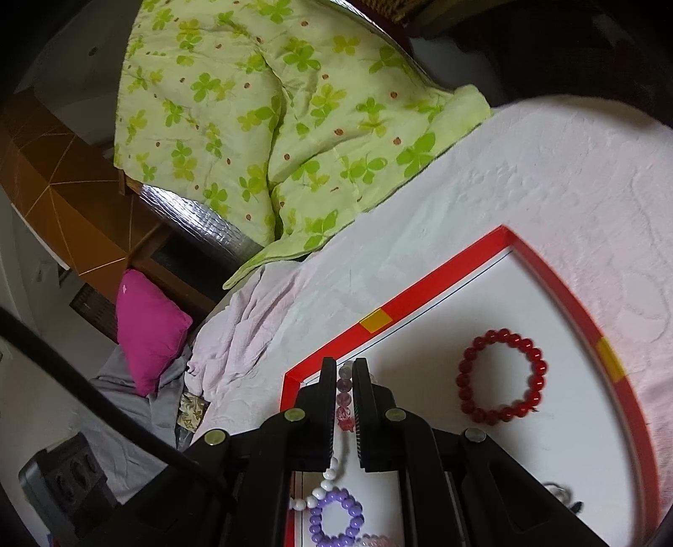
Question: Is the spot at (186, 231) in front of the spot at (162, 184), as seen from the camera?
Answer: No.

Question: From the camera, how far is the spot at (528, 374)?
Answer: 121 mm.

Question: Which of the spot at (120, 258) and the spot at (263, 409) is the camera farther from?
Answer: The spot at (120, 258).

Question: How far is the spot at (208, 397) from me, looking through this camera?
Answer: 593 mm.

Question: Where along the depth axis is the spot at (465, 385), counting from the camera?
Answer: 147 mm.

